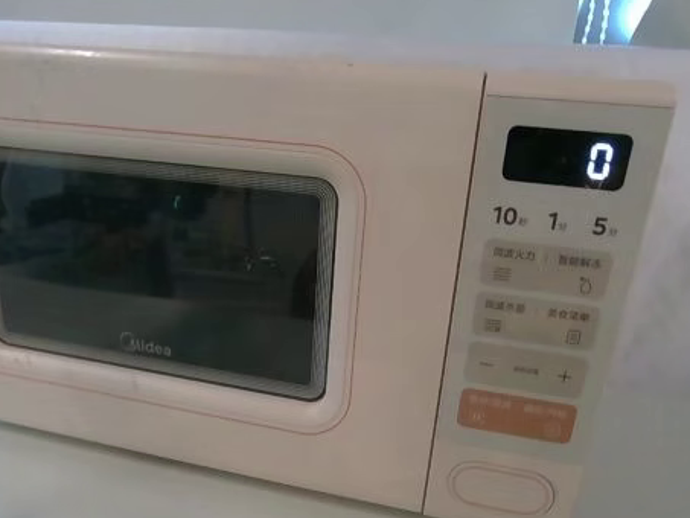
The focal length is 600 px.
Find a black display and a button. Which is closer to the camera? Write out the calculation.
Black display: at (562, 157), depth ≈ 26.4 cm
Button: at (495, 488), depth ≈ 32.9 cm
Comparison: 26.4 < 32.9
Closer: black display
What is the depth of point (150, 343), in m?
0.359
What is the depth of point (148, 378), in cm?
36.6
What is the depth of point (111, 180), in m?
0.323
